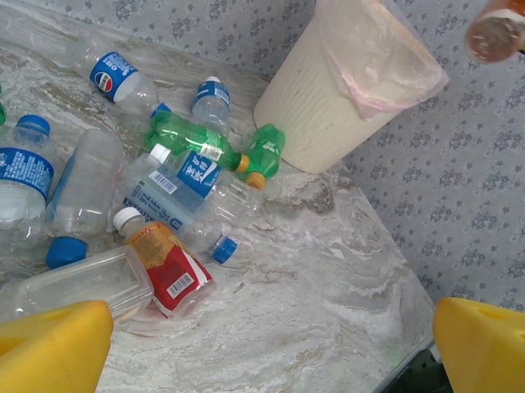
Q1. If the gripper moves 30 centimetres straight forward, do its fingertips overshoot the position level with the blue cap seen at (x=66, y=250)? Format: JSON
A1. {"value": true}

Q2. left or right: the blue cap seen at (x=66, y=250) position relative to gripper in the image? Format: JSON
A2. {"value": "left"}

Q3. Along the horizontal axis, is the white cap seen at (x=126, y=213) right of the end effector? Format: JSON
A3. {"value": false}

